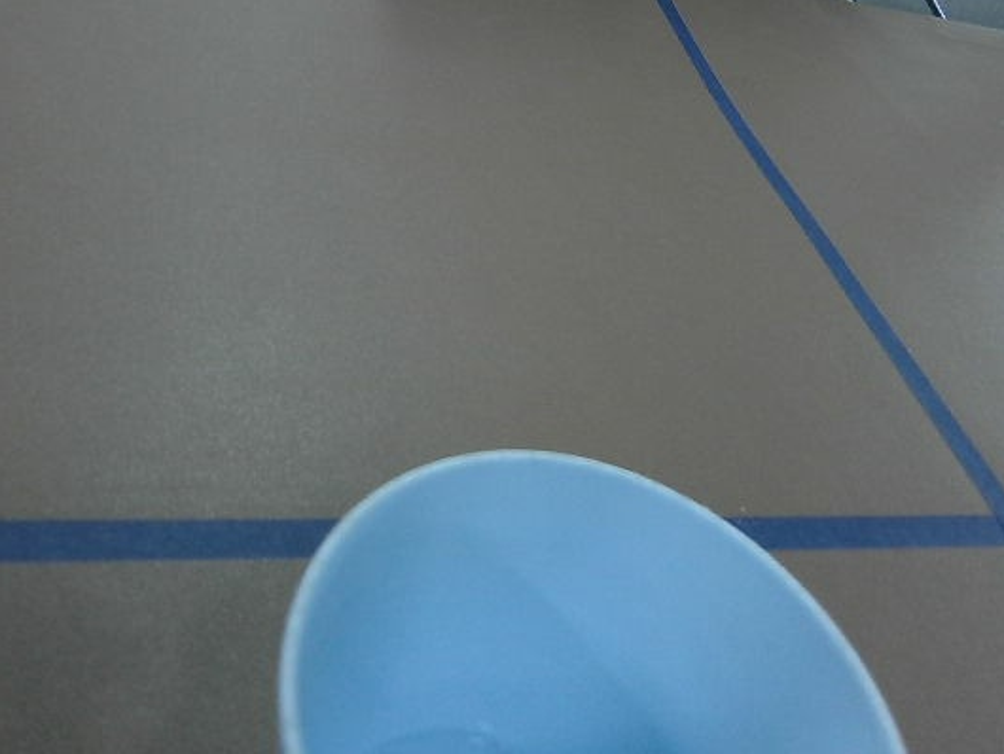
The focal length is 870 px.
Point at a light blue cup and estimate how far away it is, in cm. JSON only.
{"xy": [508, 601], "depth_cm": 14.3}
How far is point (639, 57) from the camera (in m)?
0.44
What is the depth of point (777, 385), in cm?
28.3
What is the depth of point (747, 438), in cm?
26.3
